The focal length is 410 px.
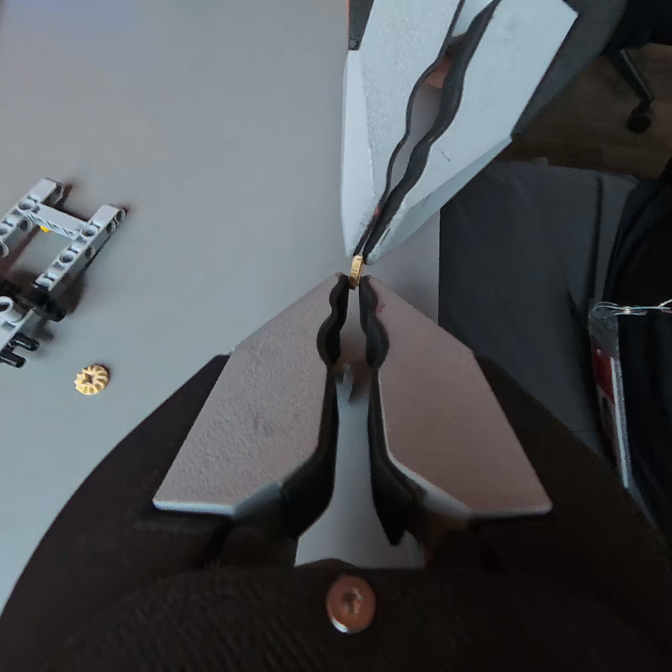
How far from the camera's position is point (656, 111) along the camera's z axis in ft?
3.670

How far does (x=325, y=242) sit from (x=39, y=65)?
0.206m

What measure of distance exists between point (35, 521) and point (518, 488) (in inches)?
7.15

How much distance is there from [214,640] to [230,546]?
0.042ft

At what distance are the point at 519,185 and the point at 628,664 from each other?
0.375 meters

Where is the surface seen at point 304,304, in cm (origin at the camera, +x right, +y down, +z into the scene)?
(-0.8, -0.9, 11.4)

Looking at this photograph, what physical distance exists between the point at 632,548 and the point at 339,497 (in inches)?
4.89

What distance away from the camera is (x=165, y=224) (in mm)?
211

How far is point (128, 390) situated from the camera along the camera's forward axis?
184 millimetres

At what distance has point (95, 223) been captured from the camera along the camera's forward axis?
0.202 meters

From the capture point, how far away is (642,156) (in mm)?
1069

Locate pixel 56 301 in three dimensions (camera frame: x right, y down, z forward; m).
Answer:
(-0.128, -0.017, 0.196)

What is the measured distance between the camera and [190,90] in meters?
0.240

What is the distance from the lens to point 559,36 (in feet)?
0.401

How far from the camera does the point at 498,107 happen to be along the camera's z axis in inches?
5.03

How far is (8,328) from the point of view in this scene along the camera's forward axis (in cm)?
17.9

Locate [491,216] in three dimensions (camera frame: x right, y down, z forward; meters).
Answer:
(0.135, -0.104, 0.342)
